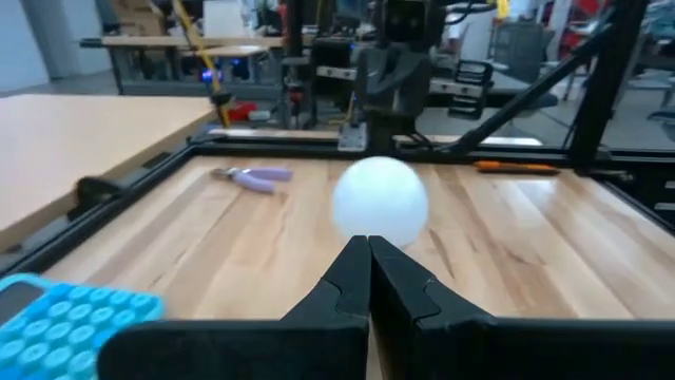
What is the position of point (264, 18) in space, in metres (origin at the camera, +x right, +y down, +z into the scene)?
(-0.584, -1.345, 2.610)

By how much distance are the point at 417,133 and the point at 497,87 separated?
50.3 cm

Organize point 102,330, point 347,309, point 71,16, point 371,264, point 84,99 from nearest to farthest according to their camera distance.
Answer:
1. point 347,309
2. point 371,264
3. point 102,330
4. point 84,99
5. point 71,16

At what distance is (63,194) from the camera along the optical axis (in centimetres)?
48.8

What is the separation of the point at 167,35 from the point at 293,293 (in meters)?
2.617

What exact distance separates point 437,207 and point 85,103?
1.084 metres

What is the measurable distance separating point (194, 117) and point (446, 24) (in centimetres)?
71.9

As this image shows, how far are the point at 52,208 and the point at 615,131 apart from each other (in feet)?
11.348

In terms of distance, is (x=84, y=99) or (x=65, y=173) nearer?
(x=65, y=173)

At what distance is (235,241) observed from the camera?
1.346ft

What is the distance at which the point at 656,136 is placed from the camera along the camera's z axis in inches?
98.18

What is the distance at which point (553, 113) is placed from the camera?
341.7cm

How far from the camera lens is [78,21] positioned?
4.673 m

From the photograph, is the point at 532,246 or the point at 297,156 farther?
the point at 297,156

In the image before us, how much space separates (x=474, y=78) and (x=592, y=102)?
38.1cm

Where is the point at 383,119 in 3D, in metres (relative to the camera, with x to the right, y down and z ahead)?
(0.077, -0.133, 0.614)

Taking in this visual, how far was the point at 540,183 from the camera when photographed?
0.564 metres

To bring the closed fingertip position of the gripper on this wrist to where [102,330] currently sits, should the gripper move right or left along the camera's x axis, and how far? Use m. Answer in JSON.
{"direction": "left", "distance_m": 0.190}

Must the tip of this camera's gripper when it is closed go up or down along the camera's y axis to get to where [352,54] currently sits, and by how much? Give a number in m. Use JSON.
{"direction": "up", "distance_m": 0.165}

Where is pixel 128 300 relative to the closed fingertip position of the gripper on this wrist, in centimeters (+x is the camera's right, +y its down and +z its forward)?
(-18.8, 7.0, 17.5)

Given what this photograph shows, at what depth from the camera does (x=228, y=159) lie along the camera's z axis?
2.113 feet

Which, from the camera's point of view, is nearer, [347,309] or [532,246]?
[347,309]

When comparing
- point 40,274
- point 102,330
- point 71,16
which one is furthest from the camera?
point 71,16

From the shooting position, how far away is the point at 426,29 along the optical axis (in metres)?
0.331

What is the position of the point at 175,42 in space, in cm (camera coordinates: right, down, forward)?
(-110.2, -101.1, 227.1)

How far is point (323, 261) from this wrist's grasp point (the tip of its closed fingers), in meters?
0.276

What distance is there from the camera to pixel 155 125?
81.7cm
